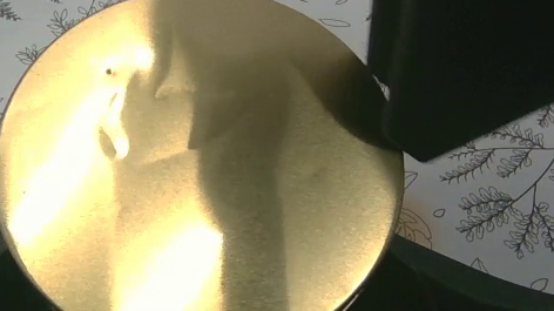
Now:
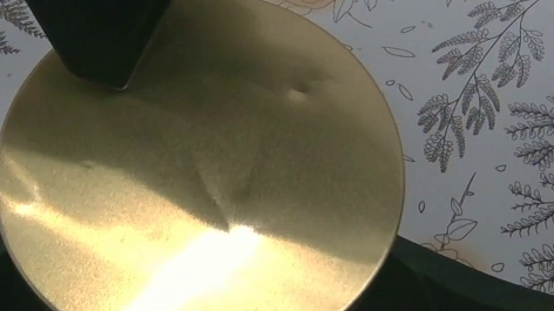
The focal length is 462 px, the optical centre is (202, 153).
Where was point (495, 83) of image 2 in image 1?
hidden
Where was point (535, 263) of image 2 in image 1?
[474, 206]
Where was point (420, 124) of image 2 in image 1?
hidden
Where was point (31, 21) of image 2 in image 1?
out of view
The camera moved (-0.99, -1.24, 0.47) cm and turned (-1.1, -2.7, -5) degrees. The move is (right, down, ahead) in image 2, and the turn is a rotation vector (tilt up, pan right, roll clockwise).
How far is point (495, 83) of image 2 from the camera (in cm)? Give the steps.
Same point in image 1: hidden, so can't triangulate
Estimated depth ≈ 18.2 cm
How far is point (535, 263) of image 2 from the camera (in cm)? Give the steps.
Same point in image 1: (474, 206)
Lens distortion: too large to triangulate
Estimated depth ≈ 15.1 cm
